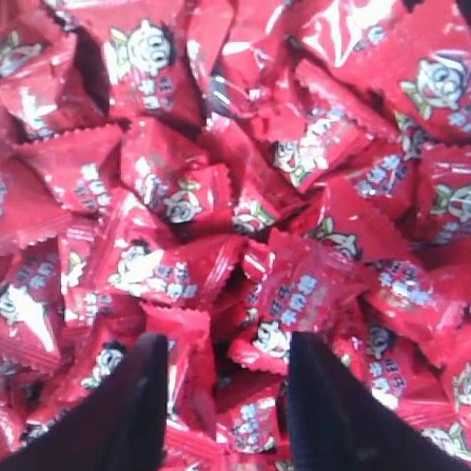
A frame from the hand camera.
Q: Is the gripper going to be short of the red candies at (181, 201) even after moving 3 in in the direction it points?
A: No.
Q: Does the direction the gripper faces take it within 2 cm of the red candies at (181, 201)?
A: No.
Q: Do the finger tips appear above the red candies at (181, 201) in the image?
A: No.
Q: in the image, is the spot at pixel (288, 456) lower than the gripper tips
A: Yes.
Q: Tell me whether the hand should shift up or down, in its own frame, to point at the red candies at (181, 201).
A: Up.
